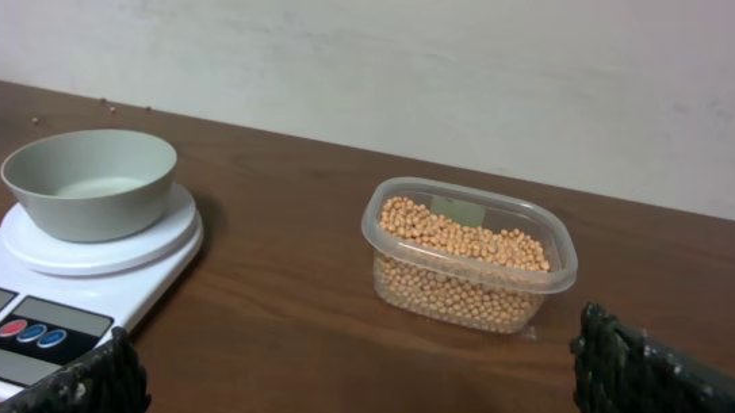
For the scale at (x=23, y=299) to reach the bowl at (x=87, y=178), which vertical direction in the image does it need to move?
up
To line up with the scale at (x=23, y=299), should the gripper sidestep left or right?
left
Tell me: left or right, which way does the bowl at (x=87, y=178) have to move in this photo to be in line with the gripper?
right
